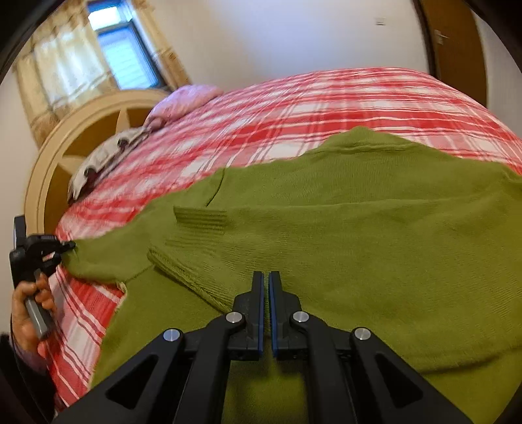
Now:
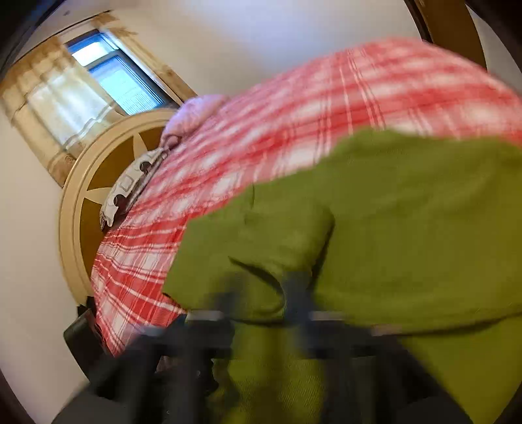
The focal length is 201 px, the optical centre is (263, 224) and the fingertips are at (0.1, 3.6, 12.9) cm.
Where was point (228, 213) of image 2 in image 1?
[188, 196]
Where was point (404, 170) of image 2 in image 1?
[401, 176]
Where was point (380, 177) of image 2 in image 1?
[374, 178]
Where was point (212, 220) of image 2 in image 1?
[167, 203]
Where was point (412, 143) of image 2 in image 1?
[413, 151]
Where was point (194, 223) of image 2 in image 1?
[150, 205]
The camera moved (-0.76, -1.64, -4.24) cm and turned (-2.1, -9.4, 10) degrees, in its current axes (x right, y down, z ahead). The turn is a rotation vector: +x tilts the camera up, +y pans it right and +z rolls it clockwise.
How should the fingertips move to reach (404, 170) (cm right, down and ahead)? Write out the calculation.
In image 1: (401, 176)
Lens distortion: too large to triangulate
Depth by eye ~ 16.7 cm
Right of the camera ~ 14.8 cm
Down from the camera ~ -5.6 cm
From the fingertips = (right, down, depth) - fingertips = (14.8, -5.6, 16.7) - (0.1, 3.6, 12.9) = (14.7, -9.2, 3.8) cm
Between the fingers? no
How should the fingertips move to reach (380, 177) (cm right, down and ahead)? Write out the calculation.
In image 1: (374, 178)
Lens distortion: large, but it has little effect on this depth
Without the rotation = (374, 178) rotated by (2.1, 9.4, -10) degrees = (411, 140)
Disparity in y = 140 - 177 = -37 px
Pixels from centre = 140 - 224 = -84 px
Depth = (focal length * move down - pixels from centre * move ahead) / disparity = (201 * (-1.64) - (-84) * (-4.24)) / (-37) = (-329.64 - 356.16) / (-37) = -685.8 / (-37) = 18.5 cm
Right of the camera ~ 12.6 cm
Down from the camera ~ -5.1 cm
From the fingertips = (right, down, depth) - fingertips = (12.6, -5.1, 18.5) - (0.1, 3.6, 12.9) = (12.5, -8.7, 5.6) cm
Between the fingers? no
